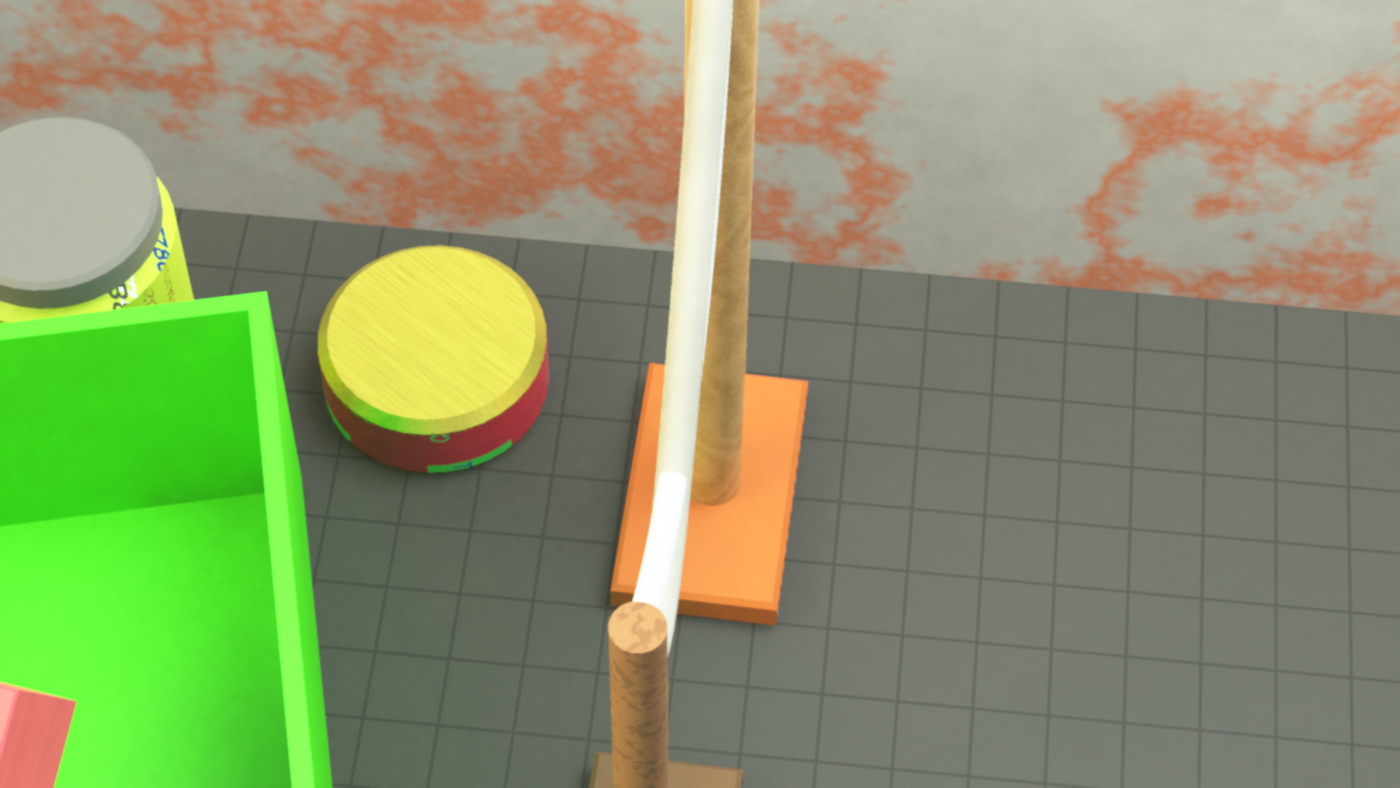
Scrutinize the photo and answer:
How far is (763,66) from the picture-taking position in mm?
1573

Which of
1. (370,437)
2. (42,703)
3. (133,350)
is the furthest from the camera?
(370,437)

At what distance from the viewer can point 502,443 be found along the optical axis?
114.9 centimetres

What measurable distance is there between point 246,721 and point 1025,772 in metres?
0.28

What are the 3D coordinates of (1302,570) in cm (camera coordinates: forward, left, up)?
(113.5, -22.1, -6.5)

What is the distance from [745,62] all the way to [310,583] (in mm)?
297

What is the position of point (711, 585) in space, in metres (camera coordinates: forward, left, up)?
(1.112, -0.004, -0.069)

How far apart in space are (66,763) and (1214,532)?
42.3 cm

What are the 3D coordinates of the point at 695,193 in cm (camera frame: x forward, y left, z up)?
(89.8, 0.1, 5.8)

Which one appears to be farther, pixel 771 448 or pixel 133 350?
pixel 771 448

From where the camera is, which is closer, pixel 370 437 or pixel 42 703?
pixel 42 703

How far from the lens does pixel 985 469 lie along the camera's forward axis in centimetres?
115.8

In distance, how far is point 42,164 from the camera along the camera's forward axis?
1080 millimetres

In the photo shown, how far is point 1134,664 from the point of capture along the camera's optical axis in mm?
1113

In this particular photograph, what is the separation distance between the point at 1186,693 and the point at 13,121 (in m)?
0.83

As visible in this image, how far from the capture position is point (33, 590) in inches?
44.19

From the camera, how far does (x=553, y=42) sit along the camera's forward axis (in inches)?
61.99

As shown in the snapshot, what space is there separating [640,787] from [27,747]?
0.18 metres

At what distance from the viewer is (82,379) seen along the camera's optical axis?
1068 millimetres

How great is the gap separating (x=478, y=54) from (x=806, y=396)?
484 mm

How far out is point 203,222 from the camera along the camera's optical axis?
121.7 centimetres

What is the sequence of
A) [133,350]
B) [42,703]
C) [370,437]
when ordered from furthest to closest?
[370,437]
[133,350]
[42,703]

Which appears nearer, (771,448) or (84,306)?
(84,306)
